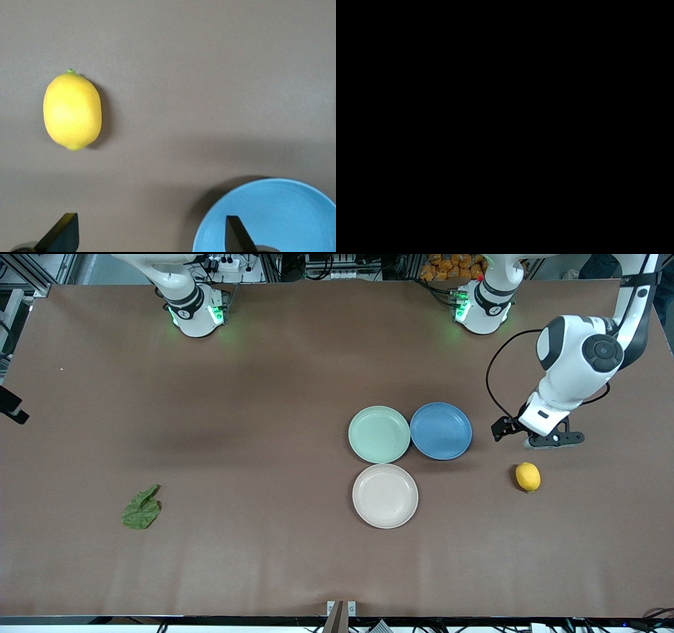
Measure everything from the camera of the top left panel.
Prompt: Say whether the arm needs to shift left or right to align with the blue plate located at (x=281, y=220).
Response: Right.

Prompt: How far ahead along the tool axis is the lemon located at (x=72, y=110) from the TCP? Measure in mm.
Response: 98 mm.

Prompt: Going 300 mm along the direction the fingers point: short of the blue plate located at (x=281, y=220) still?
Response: No.

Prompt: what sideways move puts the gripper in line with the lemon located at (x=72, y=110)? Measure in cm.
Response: 8.8 cm to the left.

